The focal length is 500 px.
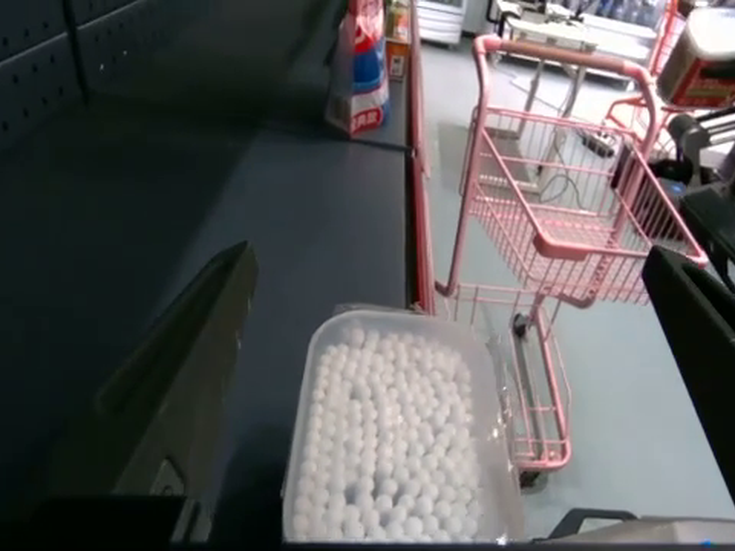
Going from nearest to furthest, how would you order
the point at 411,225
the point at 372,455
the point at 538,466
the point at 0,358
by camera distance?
the point at 372,455, the point at 0,358, the point at 411,225, the point at 538,466

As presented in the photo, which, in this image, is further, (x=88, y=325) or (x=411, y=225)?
(x=411, y=225)

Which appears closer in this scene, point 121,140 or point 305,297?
point 305,297

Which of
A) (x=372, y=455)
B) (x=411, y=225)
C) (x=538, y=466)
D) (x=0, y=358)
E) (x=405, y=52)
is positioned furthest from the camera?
(x=538, y=466)

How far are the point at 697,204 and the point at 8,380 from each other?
652mm

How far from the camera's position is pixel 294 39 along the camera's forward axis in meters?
0.685

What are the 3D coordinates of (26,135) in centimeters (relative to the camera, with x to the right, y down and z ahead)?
(-25.0, -10.3, 39.5)

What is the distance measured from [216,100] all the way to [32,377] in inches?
13.08

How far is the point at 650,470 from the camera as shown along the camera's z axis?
1.211 m

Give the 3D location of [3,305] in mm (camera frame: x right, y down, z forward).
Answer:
(-180, 15, 266)

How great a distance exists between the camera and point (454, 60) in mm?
3981

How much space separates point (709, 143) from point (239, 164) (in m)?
2.133

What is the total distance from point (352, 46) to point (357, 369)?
0.345 meters

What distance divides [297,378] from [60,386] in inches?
4.07

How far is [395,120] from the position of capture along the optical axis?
522 millimetres

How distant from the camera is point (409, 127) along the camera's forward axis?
53.1 cm

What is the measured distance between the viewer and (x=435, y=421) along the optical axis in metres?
0.153

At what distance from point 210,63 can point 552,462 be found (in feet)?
3.628

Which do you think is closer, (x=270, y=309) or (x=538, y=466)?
(x=270, y=309)

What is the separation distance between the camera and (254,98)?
0.509 metres

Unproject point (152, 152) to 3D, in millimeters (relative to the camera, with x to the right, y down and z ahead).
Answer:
(-163, -94, 402)

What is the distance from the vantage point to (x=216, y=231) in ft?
1.088

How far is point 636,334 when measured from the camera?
5.231 ft
